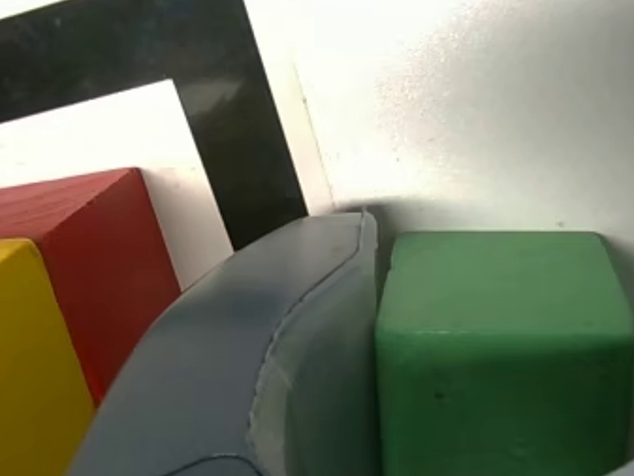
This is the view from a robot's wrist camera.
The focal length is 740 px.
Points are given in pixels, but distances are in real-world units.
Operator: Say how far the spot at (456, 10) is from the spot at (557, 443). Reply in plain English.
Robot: Going straight from the spot at (456, 10) to the spot at (557, 443) covers 0.076 m.
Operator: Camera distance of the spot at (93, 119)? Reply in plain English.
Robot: Looking through the camera, the spot at (93, 119) is about 0.152 m away.
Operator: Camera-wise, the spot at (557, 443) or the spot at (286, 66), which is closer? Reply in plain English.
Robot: Of the spot at (557, 443) and the spot at (286, 66), the shallower in depth is the spot at (557, 443).
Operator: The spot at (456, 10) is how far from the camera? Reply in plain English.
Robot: The spot at (456, 10) is at a depth of 0.130 m.
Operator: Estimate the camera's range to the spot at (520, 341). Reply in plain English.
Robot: Measured from the camera, the spot at (520, 341) is 0.108 m away.
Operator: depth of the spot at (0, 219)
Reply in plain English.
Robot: The spot at (0, 219) appears at a camera distance of 0.135 m.
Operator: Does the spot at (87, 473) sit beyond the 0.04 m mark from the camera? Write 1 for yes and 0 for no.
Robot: 1
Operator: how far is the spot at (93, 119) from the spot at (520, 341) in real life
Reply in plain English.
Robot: The estimated distance from the spot at (93, 119) to the spot at (520, 341) is 0.095 m.
